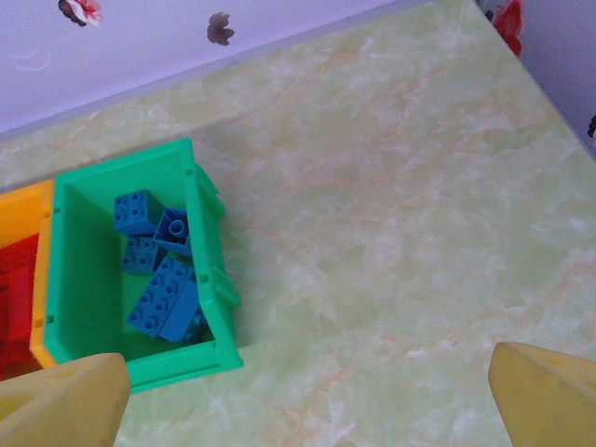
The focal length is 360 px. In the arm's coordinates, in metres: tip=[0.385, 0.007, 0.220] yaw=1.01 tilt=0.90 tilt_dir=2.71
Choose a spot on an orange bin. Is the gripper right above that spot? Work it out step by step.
Orange bin: pixel (20, 200)
Going straight down, the gripper lands at: (350, 388)
Offset right in the picture ≈ -0.263 m
Offset up in the picture ≈ 0.146 m
Picture right, in the arm's axes = (cos(yaw), sin(yaw)) = (cos(1.01), sin(1.01)) = (0.532, 0.847)
Picture up, in the arm's axes = (-sin(yaw), cos(yaw)) = (-0.847, 0.532)
Move = offset right × picture right + offset up × picture up = -0.263 × (0.532, 0.847) + 0.146 × (-0.847, 0.532) = (-0.264, -0.145) m
New position = tip + move = (0.385, 0.007) + (-0.264, -0.145) = (0.121, -0.138) m
Length of the move = √((-0.264)² + (-0.145)²) = 0.301 m
Lined up (within 0.02 m)? 0.301 ≥ 0.02, so no
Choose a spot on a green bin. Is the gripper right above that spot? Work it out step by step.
Green bin: pixel (209, 271)
Going straight down, the gripper lands at: (350, 388)
Offset right in the picture ≈ -0.086 m
Offset up in the picture ≈ 0.073 m
Picture right, in the arm's axes = (cos(yaw), sin(yaw)) = (cos(1.01), sin(1.01)) = (0.532, 0.847)
Picture up, in the arm's axes = (-sin(yaw), cos(yaw)) = (-0.847, 0.532)
Move = offset right × picture right + offset up × picture up = -0.086 × (0.532, 0.847) + 0.073 × (-0.847, 0.532) = (-0.108, -0.034) m
New position = tip + move = (0.385, 0.007) + (-0.108, -0.034) = (0.277, -0.027) m
Length of the move = √((-0.108)² + (-0.034)²) = 0.113 m
Lined up (within 0.02 m)? 0.113 ≥ 0.02, so no
